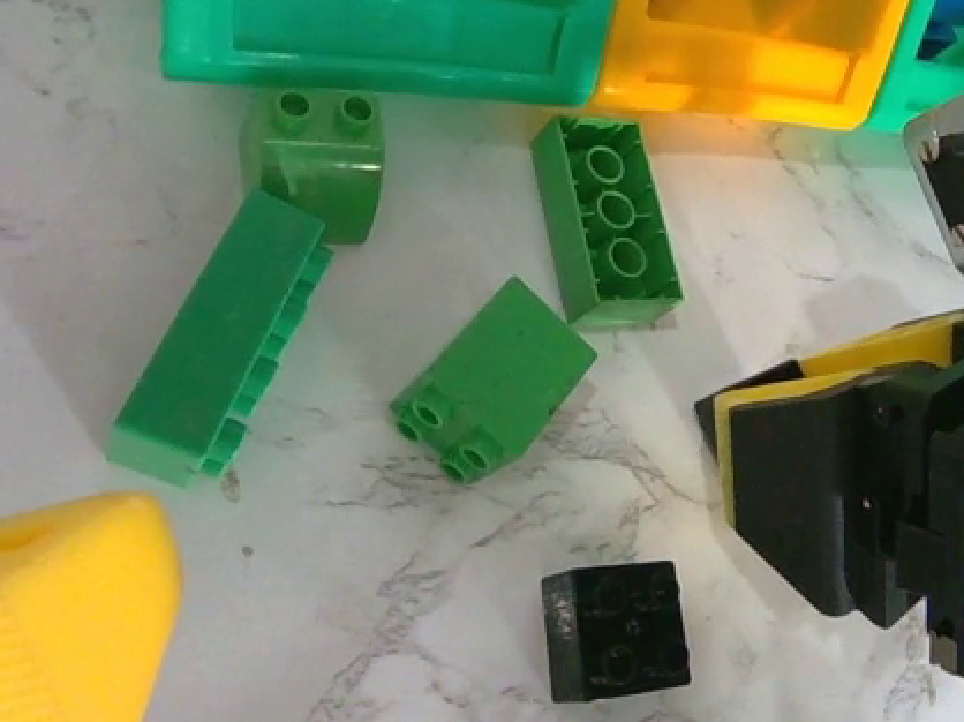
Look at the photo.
1. Swinging the camera left or right: which one points it more away from the orange-yellow bin located at [799, 51]?
1: left 2: right
1
2. In a top-to-bottom list of what's in the photo, would the long green brick located at [600, 199] be placed ahead of the green lego located at [501, 379]?
1: yes 2: no
1
